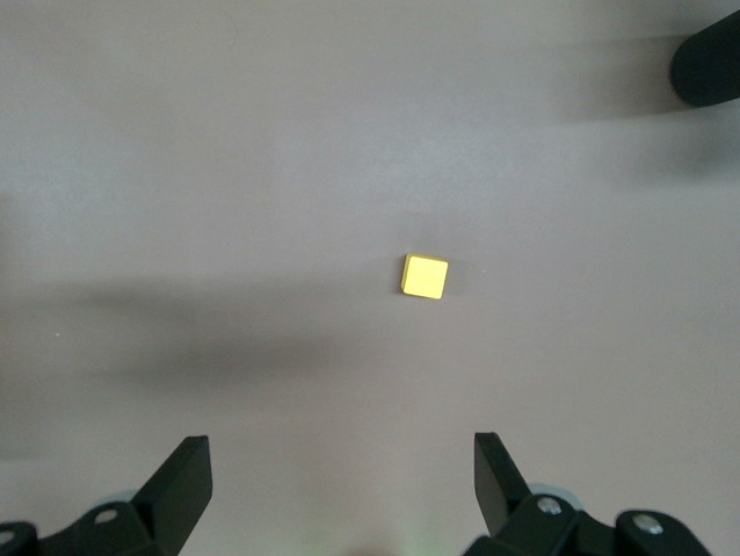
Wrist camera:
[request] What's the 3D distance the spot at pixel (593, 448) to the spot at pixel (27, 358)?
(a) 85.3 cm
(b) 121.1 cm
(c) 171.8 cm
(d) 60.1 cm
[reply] (a)
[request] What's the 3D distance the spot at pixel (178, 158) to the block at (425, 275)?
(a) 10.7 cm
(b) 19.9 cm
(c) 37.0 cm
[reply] (c)
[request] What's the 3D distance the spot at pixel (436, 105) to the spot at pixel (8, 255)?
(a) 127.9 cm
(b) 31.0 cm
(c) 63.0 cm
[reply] (c)
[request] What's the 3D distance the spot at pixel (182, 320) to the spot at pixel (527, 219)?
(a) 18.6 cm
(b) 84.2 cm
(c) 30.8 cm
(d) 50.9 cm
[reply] (d)
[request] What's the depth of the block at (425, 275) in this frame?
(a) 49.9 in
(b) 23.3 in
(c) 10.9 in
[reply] (b)
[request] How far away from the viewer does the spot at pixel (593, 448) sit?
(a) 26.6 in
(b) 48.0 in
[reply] (a)
